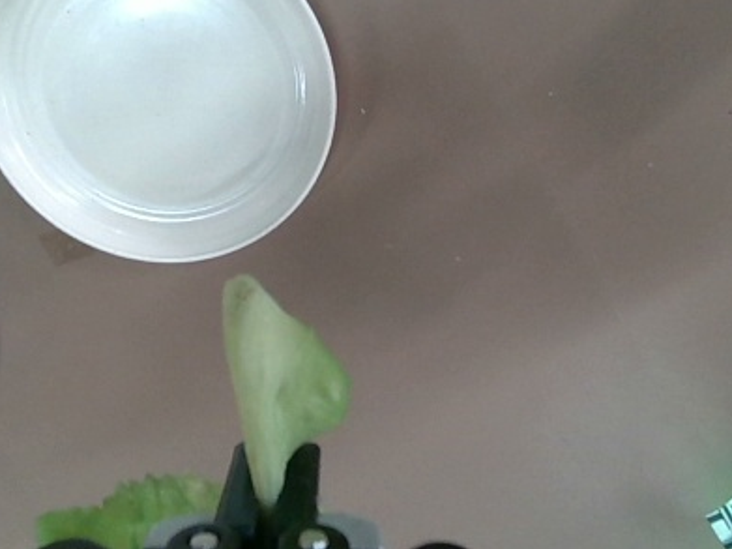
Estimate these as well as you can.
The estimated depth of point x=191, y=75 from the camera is 40 centimetres.
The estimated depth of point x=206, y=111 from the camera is 41 centimetres.
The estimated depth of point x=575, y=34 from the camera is 41 centimetres.
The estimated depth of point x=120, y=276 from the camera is 46 centimetres.
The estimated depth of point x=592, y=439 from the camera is 56 centimetres.
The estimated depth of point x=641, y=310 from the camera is 51 centimetres.
